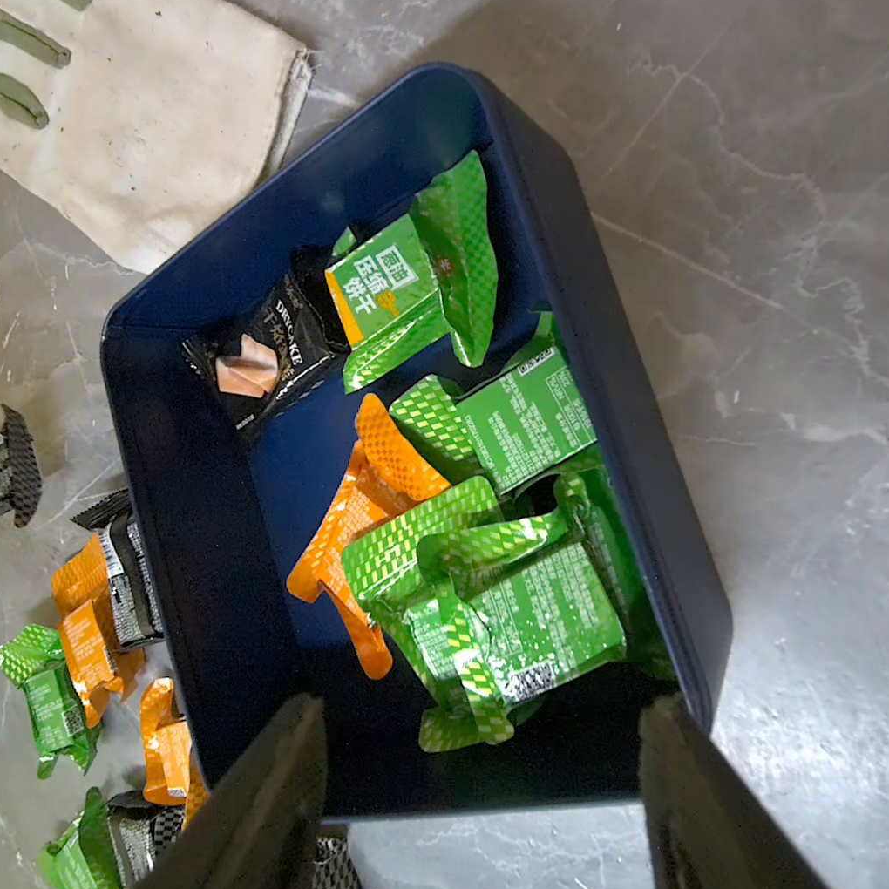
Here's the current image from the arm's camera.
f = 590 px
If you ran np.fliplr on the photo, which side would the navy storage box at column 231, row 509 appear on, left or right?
right
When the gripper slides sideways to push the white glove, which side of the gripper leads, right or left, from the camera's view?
left
